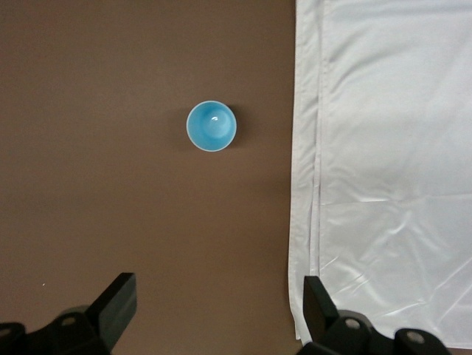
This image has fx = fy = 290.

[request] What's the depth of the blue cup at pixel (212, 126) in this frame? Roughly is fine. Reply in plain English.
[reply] 514 millimetres or so.
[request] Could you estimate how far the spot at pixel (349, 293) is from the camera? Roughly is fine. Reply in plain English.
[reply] About 589 millimetres from the camera.
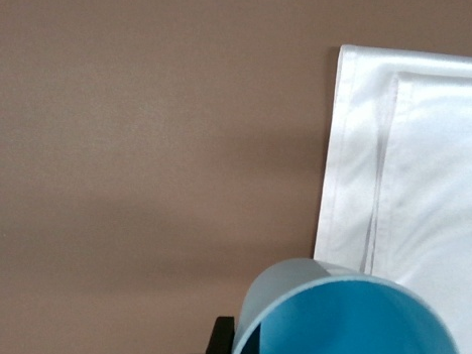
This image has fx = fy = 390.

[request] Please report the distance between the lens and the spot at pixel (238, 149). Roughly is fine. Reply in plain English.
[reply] 297 millimetres or so.
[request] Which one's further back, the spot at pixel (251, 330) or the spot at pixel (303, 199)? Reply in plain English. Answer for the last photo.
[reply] That would be the spot at pixel (303, 199).
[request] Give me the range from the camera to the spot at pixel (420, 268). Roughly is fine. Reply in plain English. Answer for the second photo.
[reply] Around 301 millimetres.
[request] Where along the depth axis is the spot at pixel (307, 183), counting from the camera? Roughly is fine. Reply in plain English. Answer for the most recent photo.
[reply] 299 millimetres from the camera.
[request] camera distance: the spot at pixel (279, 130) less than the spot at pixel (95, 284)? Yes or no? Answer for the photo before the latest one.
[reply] Yes.
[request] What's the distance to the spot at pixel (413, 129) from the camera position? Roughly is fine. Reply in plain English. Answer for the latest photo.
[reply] 289 millimetres or so.
